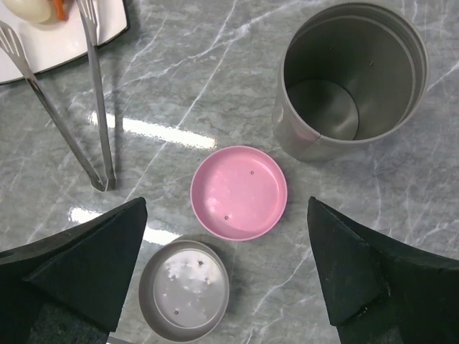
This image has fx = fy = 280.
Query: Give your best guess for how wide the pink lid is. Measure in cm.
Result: 11 cm
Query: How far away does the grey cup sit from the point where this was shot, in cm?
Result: 31 cm
